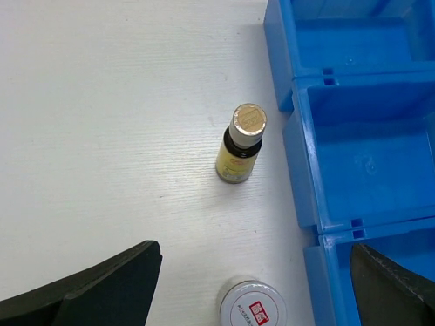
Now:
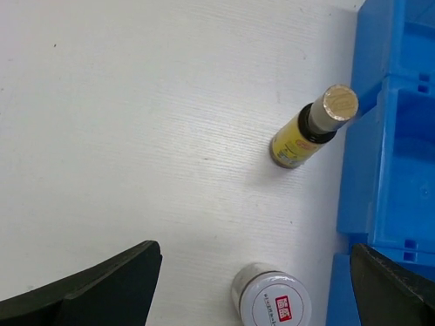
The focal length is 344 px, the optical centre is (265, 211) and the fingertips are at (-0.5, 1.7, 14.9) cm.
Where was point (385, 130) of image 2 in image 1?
[305, 128]
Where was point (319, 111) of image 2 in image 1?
[235, 131]
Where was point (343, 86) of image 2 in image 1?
[248, 105]
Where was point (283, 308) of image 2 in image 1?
[259, 312]
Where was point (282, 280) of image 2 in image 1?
[251, 287]
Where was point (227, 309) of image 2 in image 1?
out of view
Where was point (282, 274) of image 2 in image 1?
[250, 282]
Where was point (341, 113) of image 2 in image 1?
[253, 128]
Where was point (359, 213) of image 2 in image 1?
[308, 206]
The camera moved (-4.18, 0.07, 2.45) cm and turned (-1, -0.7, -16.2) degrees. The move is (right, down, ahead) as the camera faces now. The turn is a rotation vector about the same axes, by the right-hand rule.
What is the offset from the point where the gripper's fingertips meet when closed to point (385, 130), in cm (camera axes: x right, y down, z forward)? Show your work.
Same point in image 1: (305, 128)
Lens distortion: small
Corrected for the turn = (305, 128) rotated by (1, 0.7, 16.2) degrees = (332, 137)
Shift in x = 332 - 385 = -53 px
Pixels from centre = 332 - 265 = 67 px
Depth = (focal length * move right - pixels from centre * move ahead) / shift = (344 * (-4.18) - 67 * 2.45) / (-53) = (-1437.92 - 164.15) / (-53) = -1602.07 / (-53) = 30.2 cm
Right of the camera ≈ 10.7 cm
Down from the camera ≈ -7.2 cm
Offset = (right, down, depth) - fingertips = (10.7, -7.2, 30.2) - (-0.5, 1.7, 14.9) = (11.2, -8.9, 15.3) cm
Between the fingers? no
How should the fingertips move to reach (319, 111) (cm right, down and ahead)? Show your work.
Same point in image 1: (235, 131)
Lens distortion: small
Corrected for the turn = (235, 131) rotated by (1, 0.7, 16.2) degrees = (263, 120)
Shift in x = 263 - 319 = -56 px
Pixels from centre = 263 - 265 = -2 px
Depth = (focal length * move right - pixels from centre * move ahead) / shift = (344 * (-4.18) - (-2) * 2.45) / (-56) = (-1437.92 - (-4.9)) / (-56) = -1433.02 / (-56) = 25.6 cm
Right of the camera = (x - centre x) * depth / focal length = (319 - 265) * 25.6 / 344 = 4.0 cm
Down from the camera = (y - centre y) * depth / focal length = (111 - 211) * 25.6 / 344 = -7.4 cm
Offset = (right, down, depth) - fingertips = (4.0, -7.4, 25.6) - (-0.5, 1.7, 14.9) = (4.5, -9.1, 10.7) cm
Between the fingers? no
